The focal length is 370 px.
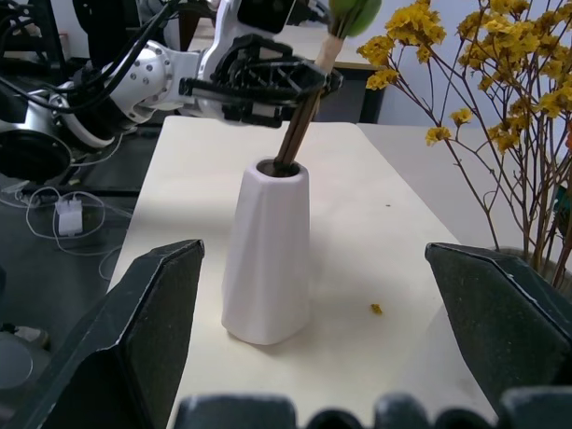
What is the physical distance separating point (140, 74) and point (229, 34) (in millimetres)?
108

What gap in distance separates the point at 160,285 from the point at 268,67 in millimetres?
194

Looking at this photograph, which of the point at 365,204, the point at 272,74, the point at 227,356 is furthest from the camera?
the point at 365,204

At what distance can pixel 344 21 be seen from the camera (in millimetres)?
198

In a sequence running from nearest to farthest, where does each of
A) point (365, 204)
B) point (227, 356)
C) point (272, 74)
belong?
point (272, 74) → point (227, 356) → point (365, 204)

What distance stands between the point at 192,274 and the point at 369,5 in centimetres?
17.7

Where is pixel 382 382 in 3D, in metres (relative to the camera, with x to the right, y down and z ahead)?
(0.076, 0.133, 0.289)

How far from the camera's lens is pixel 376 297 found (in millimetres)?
369

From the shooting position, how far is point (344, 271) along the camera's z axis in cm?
39.6

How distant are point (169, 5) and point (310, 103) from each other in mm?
169

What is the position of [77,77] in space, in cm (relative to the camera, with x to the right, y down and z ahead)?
(-19.4, -12.8, 34.1)

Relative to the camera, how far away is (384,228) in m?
0.48

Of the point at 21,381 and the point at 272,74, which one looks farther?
the point at 21,381

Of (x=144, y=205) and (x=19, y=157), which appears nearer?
(x=19, y=157)

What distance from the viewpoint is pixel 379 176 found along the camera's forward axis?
0.61m

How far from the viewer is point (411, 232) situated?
476 millimetres

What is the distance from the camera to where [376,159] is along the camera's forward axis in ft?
2.19

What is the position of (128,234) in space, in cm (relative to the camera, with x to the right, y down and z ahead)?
(-17.7, 2.2, 41.3)

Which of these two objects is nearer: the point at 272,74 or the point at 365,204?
the point at 272,74

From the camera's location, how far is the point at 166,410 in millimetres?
72

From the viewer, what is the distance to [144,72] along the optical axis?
1.074ft

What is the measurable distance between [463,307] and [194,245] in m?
0.07

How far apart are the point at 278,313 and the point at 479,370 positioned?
0.701 ft
